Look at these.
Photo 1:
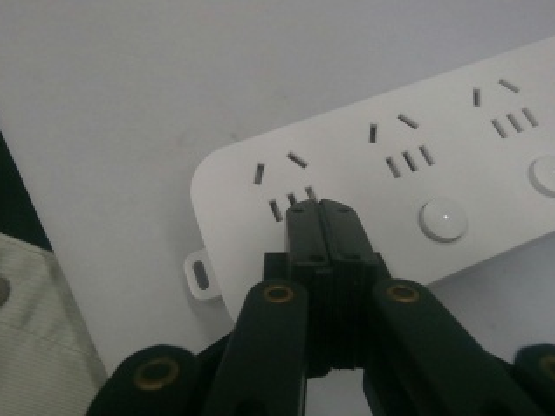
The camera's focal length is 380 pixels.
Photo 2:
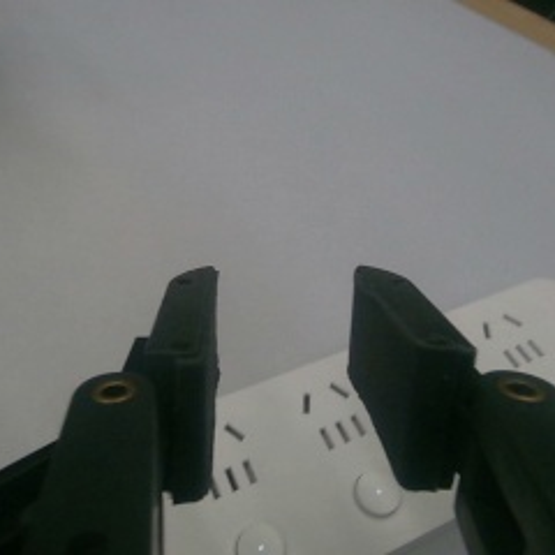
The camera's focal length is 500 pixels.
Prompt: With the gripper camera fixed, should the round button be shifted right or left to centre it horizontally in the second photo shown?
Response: left

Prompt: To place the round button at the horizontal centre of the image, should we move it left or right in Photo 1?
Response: left

